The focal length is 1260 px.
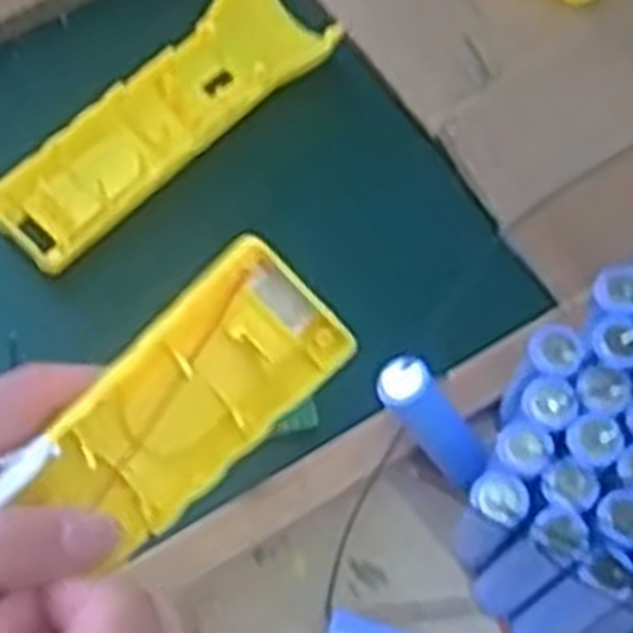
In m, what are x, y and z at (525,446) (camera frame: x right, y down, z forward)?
(0.066, 0.042, 0.409)

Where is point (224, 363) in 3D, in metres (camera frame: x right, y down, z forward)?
(-0.025, 0.013, 0.340)

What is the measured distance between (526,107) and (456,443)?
15.9 centimetres

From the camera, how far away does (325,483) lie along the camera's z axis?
1.467 ft

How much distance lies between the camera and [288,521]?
44.2 cm

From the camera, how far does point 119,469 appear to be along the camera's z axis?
33.3 centimetres

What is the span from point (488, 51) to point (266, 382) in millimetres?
265

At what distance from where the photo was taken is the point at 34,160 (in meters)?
0.50

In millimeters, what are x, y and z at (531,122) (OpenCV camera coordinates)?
(88, -79, 541)

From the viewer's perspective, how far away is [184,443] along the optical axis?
345 mm

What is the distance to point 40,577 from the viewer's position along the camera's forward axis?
0.31 meters

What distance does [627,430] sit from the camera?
0.41 m

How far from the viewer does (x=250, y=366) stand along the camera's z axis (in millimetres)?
340

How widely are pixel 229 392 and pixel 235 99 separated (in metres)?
0.22

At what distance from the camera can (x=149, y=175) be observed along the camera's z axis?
0.51 metres

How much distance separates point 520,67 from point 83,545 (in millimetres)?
322
